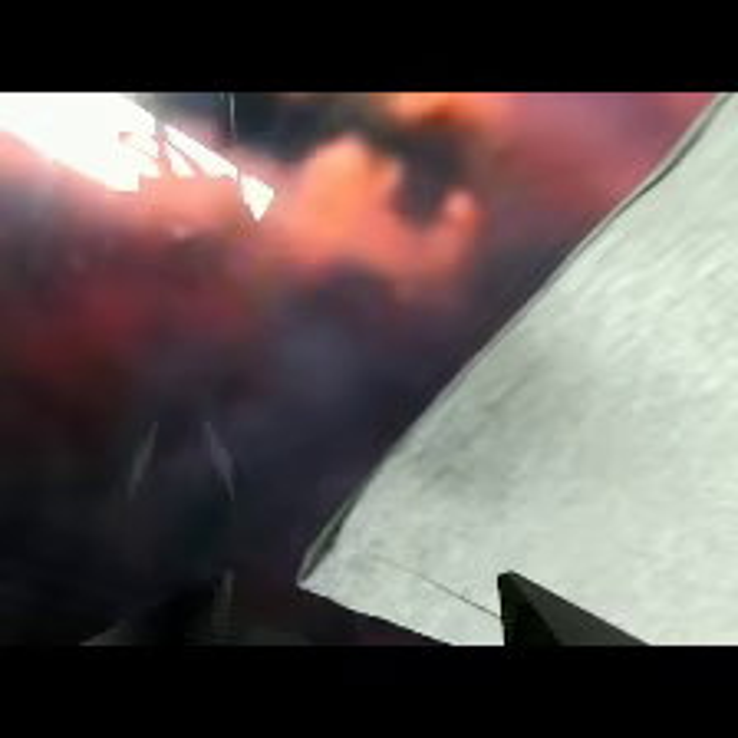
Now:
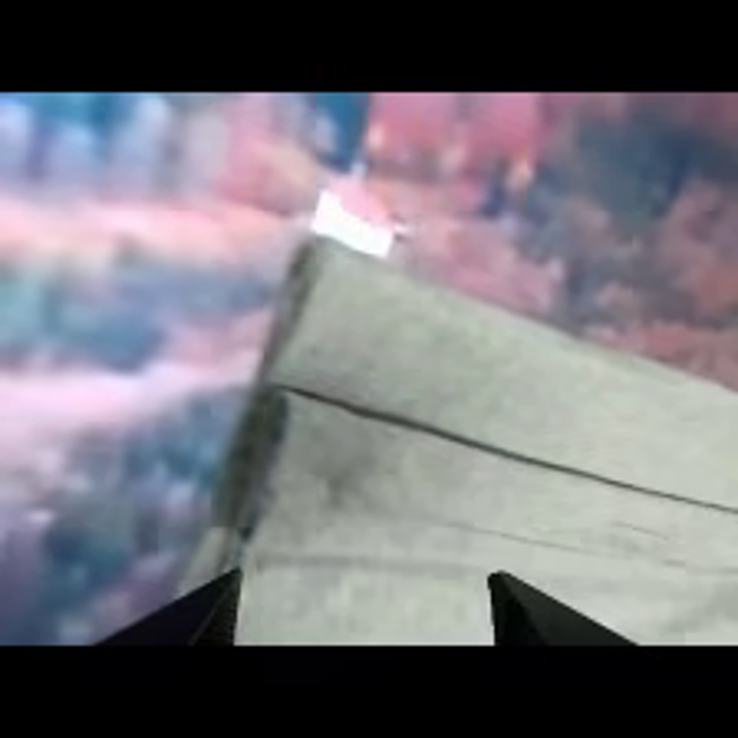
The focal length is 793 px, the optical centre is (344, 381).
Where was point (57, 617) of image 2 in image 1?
out of view
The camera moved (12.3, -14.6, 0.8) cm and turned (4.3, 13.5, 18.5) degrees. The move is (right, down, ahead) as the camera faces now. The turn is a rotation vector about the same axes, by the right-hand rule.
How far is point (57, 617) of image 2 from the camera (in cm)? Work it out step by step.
In image 1: out of view, so can't triangulate
Estimated depth ≈ 23.0 cm
